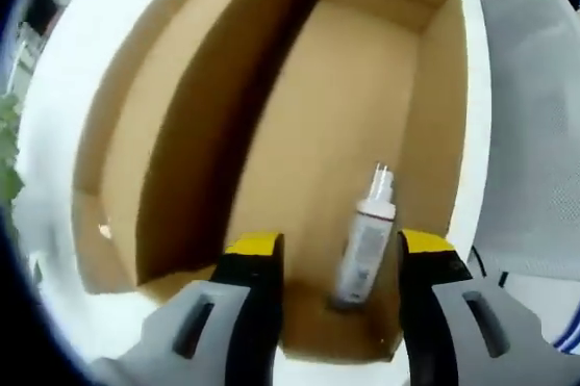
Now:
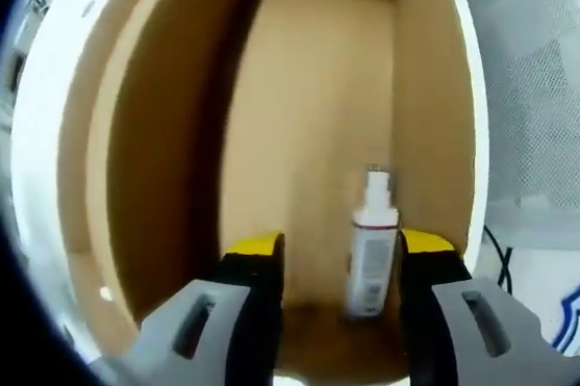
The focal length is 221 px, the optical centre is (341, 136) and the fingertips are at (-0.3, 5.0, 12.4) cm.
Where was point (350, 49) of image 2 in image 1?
[378, 69]
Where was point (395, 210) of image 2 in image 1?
[393, 206]
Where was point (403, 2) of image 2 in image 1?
[427, 36]
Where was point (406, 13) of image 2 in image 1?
[428, 45]
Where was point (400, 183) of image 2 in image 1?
[401, 185]
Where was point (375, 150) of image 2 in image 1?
[385, 155]
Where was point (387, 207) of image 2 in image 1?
[388, 201]
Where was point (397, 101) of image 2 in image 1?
[410, 118]
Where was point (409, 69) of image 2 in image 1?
[424, 92]
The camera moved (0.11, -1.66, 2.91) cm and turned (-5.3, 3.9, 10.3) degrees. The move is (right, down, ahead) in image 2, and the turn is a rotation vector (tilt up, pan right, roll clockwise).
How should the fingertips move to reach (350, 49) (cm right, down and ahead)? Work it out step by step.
Same point in image 1: (378, 69)
Lens distortion: small
With the camera's turn undone = (378, 69) rotated by (5.3, -3.9, -10.3) degrees = (349, 42)
Parallax in y = 42 - 49 = -7 px, too small to triangulate
Depth ~ 17.1 cm
Right of the camera ~ 0.7 cm
Down from the camera ~ -7.2 cm
From the fingertips = (right, down, depth) - fingertips = (0.7, -7.2, 17.1) - (-0.3, 5.0, 12.4) = (1.0, -12.2, 4.7) cm
If I closed now, would that point be between the fingertips? no
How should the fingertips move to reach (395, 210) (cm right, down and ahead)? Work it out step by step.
Same point in image 1: (393, 206)
Lens distortion: small
With the camera's turn undone = (393, 206) rotated by (5.3, -3.9, -10.3) degrees = (386, 175)
Parallax in y = 175 - 210 = -35 px
Pixels from centre = 175 - 136 = 39 px
Depth = (focal length * move down - pixels from centre * move ahead) / parallax = (221 * (-1.66) - 39 * 2.91) / (-35) = (-366.86 - 113.49) / (-35) = -480.35 / (-35) = 13.7 cm
Right of the camera ~ 3.6 cm
Down from the camera ~ 4.9 cm
From the fingertips = (right, down, depth) - fingertips = (3.6, 4.9, 13.7) - (-0.3, 5.0, 12.4) = (3.9, -0.1, 1.3) cm
If I closed now, would that point be between the fingertips? maybe
